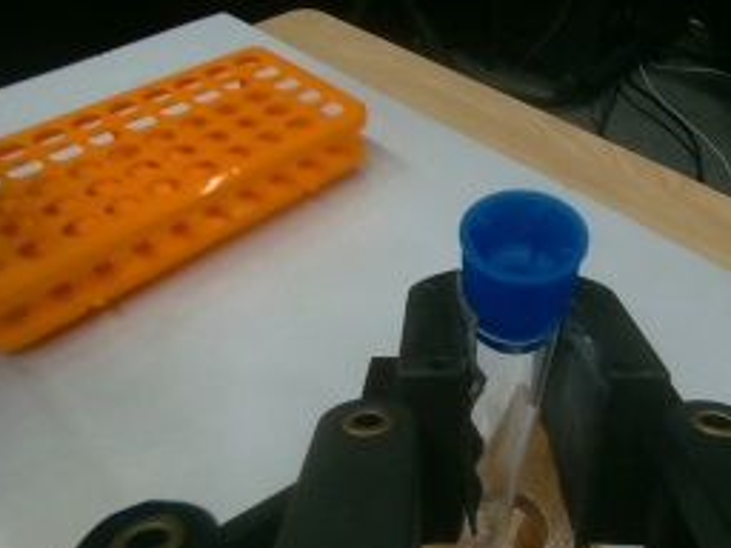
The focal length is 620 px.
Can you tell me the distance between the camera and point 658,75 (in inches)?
69.74

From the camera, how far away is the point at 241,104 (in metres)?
0.40

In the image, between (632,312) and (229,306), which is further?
(229,306)

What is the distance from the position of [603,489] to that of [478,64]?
1.65 m

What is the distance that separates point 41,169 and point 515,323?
0.35 metres

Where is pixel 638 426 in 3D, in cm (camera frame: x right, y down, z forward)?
(3.2, 1.8, 7.0)

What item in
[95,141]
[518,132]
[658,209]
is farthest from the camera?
[518,132]

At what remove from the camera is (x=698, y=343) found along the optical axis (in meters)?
0.30

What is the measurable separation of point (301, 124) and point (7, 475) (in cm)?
23.6

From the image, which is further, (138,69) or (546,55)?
(546,55)

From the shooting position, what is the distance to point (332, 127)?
379 millimetres

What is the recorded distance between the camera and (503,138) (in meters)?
0.48

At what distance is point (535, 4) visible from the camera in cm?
145.5

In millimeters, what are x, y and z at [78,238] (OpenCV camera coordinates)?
(-136, -17, 318)

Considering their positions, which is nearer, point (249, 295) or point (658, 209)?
point (249, 295)

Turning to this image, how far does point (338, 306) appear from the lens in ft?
1.11

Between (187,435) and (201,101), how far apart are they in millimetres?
215

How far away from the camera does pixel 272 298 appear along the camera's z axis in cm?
34.5

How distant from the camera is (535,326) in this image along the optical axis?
6.9 centimetres

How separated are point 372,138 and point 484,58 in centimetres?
124.7

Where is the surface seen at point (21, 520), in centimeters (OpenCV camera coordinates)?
(-13.8, 10.0, 26.6)

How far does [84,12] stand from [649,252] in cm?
106.3

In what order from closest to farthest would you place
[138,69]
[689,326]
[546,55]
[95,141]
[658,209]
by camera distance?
1. [689,326]
2. [95,141]
3. [658,209]
4. [138,69]
5. [546,55]
